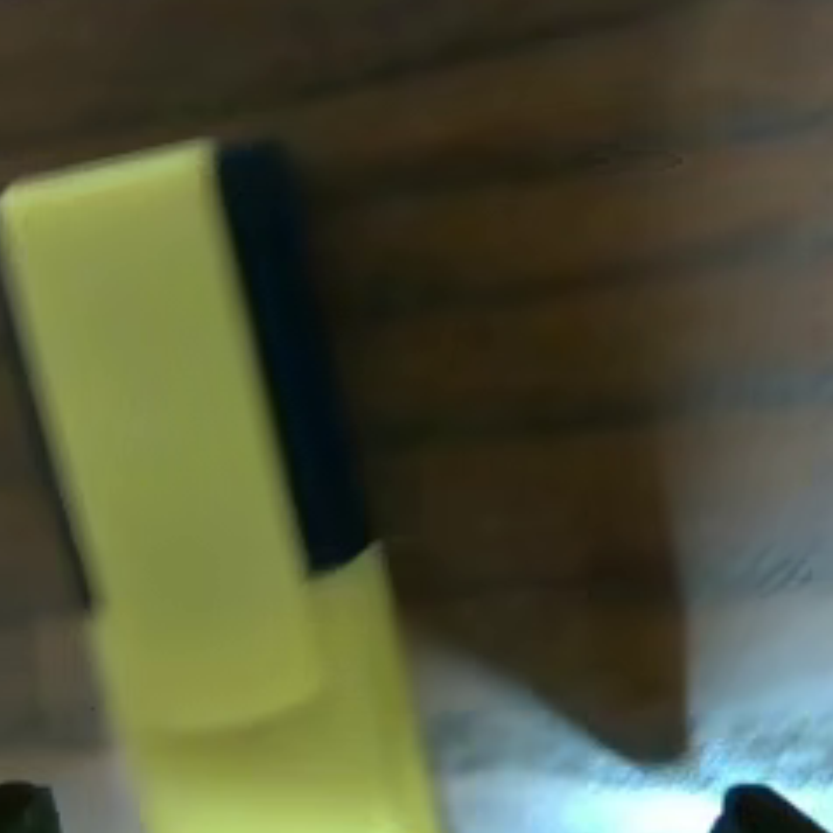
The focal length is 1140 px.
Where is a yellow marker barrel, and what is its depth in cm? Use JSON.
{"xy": [141, 239], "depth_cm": 7.9}
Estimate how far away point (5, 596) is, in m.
0.105
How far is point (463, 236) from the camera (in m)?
0.095
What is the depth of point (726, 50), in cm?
9.0
